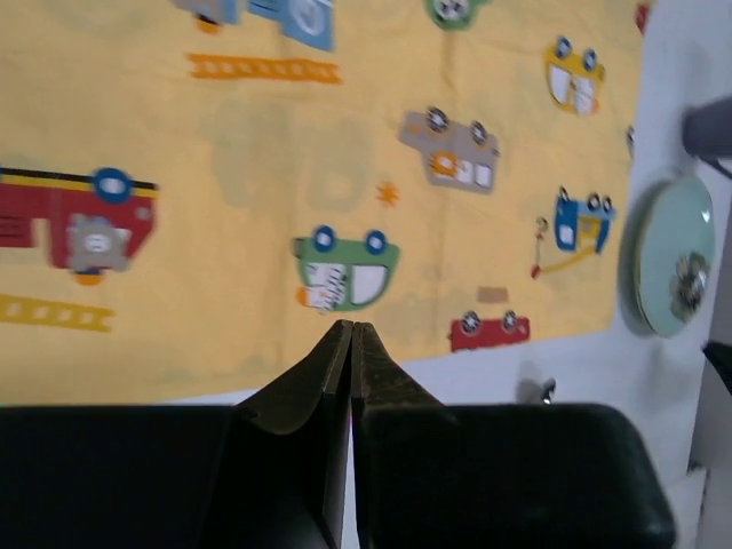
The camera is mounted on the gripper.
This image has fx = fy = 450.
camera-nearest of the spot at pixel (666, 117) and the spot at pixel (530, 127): the spot at pixel (530, 127)
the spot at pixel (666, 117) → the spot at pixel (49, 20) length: 600 millimetres
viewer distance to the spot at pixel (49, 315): 221 millimetres
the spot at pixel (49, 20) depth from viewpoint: 206 millimetres
